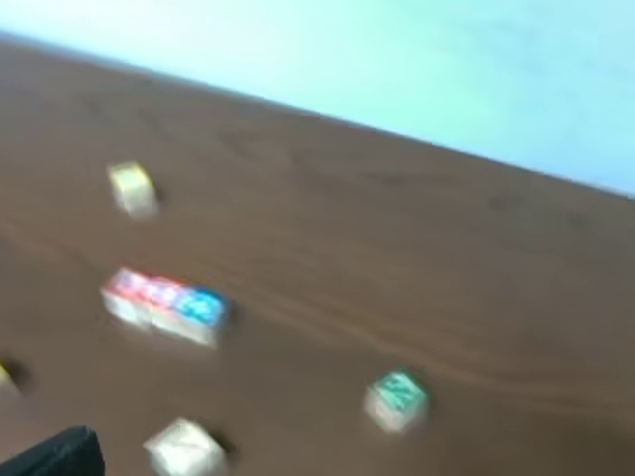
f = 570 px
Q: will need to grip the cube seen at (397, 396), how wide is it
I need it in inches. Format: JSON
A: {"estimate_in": 1.8}
